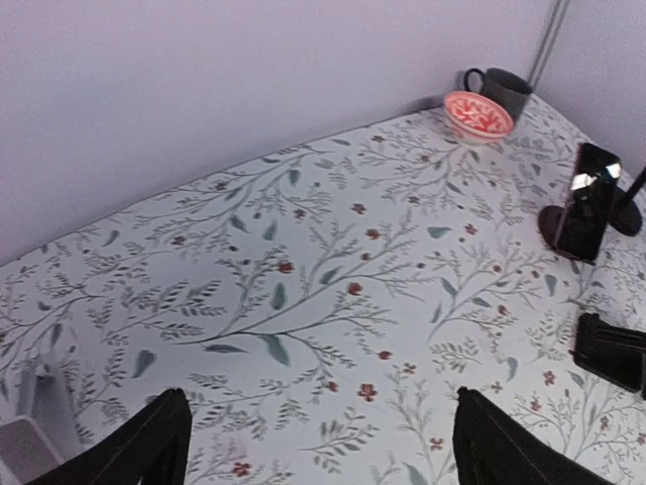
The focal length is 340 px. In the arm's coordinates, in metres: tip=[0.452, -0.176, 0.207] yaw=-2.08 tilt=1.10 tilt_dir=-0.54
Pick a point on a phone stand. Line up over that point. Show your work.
Phone stand: pixel (609, 351)
Spot straight below the gripper: (308, 446)
Offset right in the picture ~ 0.331 m
Offset up in the picture ~ 0.053 m
Picture right, in the arm's axes = (cos(yaw), sin(yaw)) = (cos(-2.08), sin(-2.08)) = (-0.487, -0.873)
Picture up, in the arm's axes = (-sin(yaw), cos(yaw)) = (0.873, -0.487)
Move = offset right * picture right + offset up * picture up = 0.331 * (-0.487, -0.873) + 0.053 * (0.873, -0.487) = (-0.115, -0.315) m
Goal = tip + move = (0.452, -0.176) + (-0.115, -0.315) = (0.337, -0.491) m
Length of the move = sqrt((-0.115)**2 + (-0.315)**2) = 0.335 m
Already lined up (within 0.02 m)? 0.335 >= 0.02, so no
